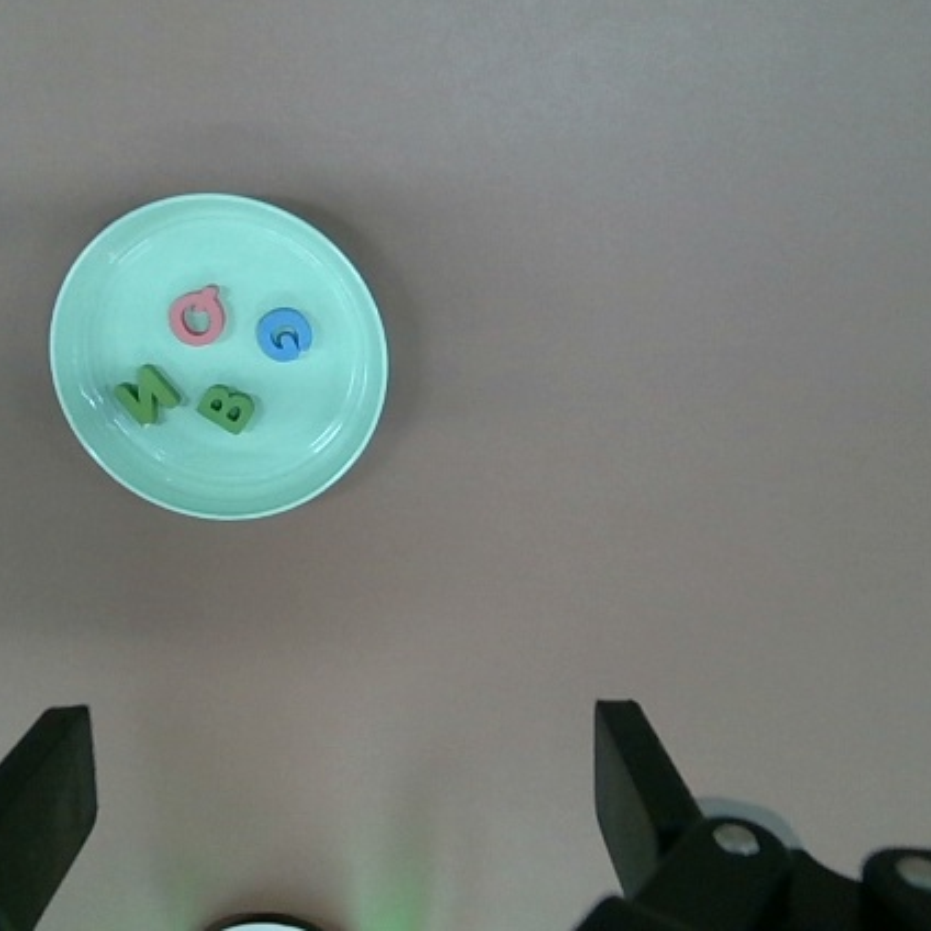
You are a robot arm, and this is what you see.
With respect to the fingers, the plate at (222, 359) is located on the left.
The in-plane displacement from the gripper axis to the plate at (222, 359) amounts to 0.094 m left and 0.048 m up.
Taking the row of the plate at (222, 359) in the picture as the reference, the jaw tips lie below it.
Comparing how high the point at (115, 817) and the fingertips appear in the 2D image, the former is lower.
